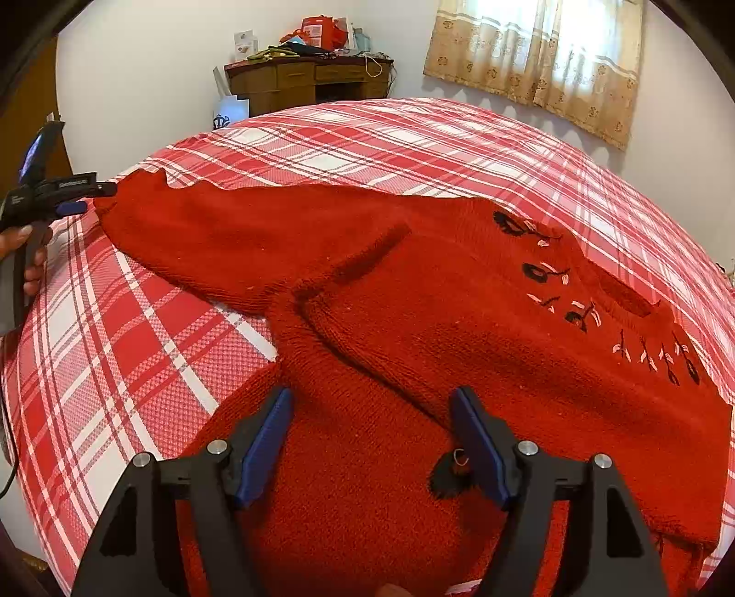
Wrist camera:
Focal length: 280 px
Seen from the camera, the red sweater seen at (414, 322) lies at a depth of 12.7 centimeters.
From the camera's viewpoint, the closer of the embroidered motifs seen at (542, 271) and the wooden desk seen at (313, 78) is the embroidered motifs.
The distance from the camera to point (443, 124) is 46.7 centimeters.
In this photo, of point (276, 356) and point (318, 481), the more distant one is point (276, 356).
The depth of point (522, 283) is 15.8 centimeters.
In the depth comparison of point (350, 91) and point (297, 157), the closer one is point (297, 157).
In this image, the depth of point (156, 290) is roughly 14.7 centimeters.
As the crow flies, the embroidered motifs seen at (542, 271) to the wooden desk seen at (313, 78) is 178.9 centimeters.
